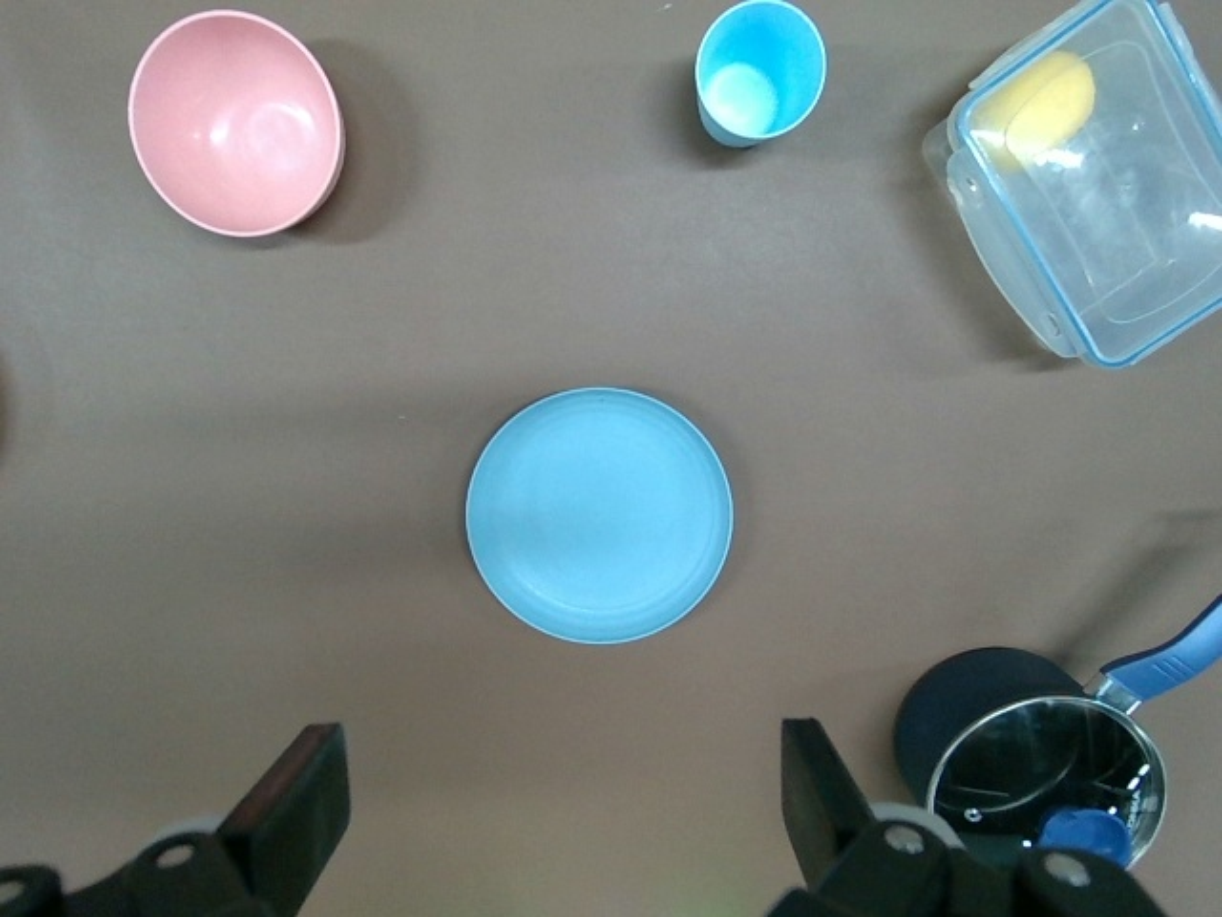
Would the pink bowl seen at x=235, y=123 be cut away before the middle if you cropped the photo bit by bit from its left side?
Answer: Yes.
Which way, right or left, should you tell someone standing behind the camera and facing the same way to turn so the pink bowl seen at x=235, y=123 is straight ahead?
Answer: Left.
